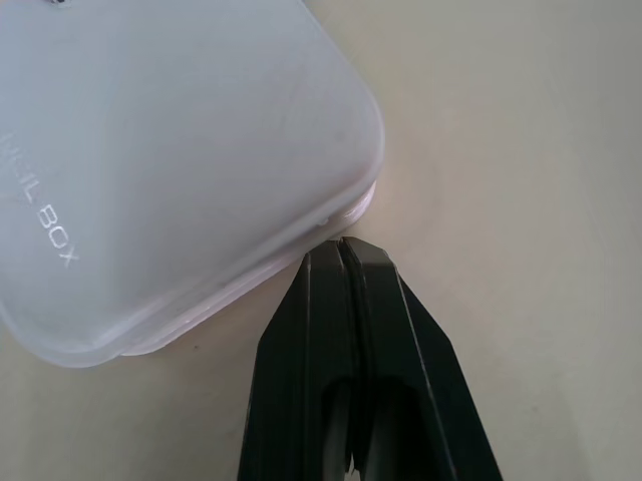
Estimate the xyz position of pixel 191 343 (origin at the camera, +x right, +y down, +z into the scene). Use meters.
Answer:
(-0.028, 0.023, 0.089)

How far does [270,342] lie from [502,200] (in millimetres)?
74

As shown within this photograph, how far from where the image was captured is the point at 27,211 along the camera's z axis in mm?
92

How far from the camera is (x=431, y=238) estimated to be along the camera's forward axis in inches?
3.99

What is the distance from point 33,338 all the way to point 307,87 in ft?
0.275

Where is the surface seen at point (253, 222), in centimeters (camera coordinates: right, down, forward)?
(-1.4, -0.4, 8.7)

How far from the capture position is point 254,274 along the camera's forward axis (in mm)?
88

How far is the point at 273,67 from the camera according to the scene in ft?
0.317

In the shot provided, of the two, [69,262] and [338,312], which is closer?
[338,312]

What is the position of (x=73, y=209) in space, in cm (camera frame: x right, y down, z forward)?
(-5.6, -0.7, 9.0)

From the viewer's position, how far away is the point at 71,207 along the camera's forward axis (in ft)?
0.297

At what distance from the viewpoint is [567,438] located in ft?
0.287

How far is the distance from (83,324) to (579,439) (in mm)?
112

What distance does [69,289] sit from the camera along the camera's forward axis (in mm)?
87

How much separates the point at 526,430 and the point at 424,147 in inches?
2.83

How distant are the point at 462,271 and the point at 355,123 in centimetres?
4.5

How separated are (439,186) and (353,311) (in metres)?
0.053

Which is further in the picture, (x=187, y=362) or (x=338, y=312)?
(x=187, y=362)

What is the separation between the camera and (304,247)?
91mm

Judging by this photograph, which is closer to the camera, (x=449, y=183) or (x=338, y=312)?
(x=338, y=312)

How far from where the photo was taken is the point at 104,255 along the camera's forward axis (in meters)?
0.087
